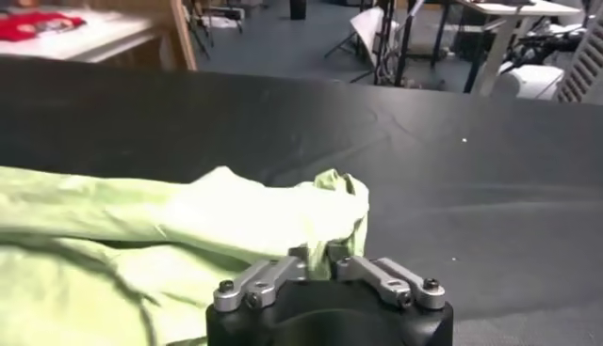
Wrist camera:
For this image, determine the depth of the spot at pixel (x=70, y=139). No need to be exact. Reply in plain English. It's 44 cm away.
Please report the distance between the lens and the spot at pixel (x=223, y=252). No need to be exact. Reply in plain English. Looks like 27 cm.
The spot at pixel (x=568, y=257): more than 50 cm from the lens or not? No.
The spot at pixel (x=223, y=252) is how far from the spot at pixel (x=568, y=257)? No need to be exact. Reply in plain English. ~31 cm
